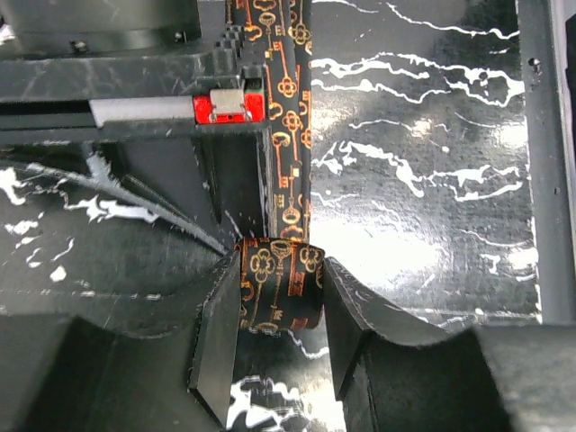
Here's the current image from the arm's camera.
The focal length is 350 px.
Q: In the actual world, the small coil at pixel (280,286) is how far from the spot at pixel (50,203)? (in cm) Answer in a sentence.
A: The distance of the small coil at pixel (280,286) from the spot at pixel (50,203) is about 12.7cm.
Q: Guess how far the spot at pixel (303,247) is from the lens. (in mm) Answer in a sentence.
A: Measured from the camera, the spot at pixel (303,247) is 145mm away.
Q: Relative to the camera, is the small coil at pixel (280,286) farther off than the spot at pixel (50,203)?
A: No.
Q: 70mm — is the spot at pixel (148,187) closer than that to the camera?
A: No.
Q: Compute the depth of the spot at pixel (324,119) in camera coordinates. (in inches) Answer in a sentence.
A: From the lens, the spot at pixel (324,119) is about 7.8in away.
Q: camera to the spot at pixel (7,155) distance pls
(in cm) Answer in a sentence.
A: The distance from the camera to the spot at pixel (7,155) is 11.7cm.
